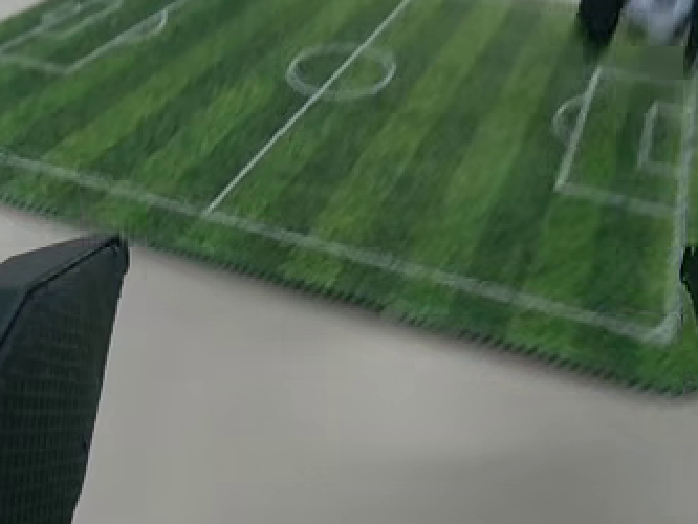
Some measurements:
(1) Along the viewing direction, how far away is the point at (x=170, y=22) in millimeters? Leave out the unit.
Solution: 286
(2) Which of these two is further from the camera: the point at (x=485, y=470), the point at (x=334, y=19)?
Solution: point at (x=334, y=19)
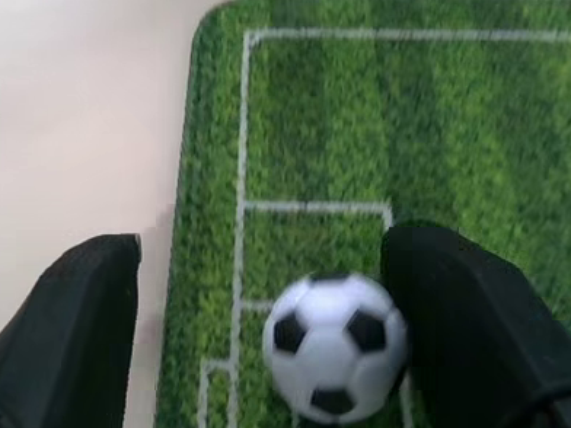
(3) Along the viewing direction, how far away is the point at (x=533, y=37) in millimeters? Leave out the unit.
Solution: 139
(4) Which of these two is further from the camera: the point at (x=536, y=28), the point at (x=552, y=210)?
Solution: point at (x=536, y=28)
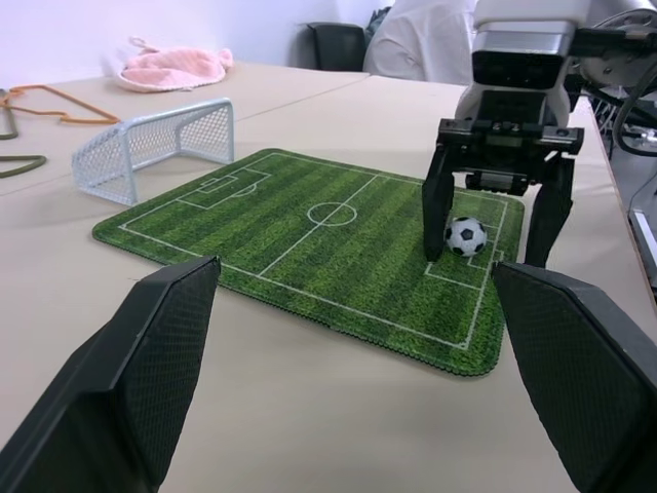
(5) Along the viewing direction, how far away is the point at (x=178, y=197) in millimeters? Leave out the unit.
Solution: 291
(6) Which of these two is further from the camera: the point at (x=164, y=74), the point at (x=359, y=386)?
Solution: point at (x=164, y=74)
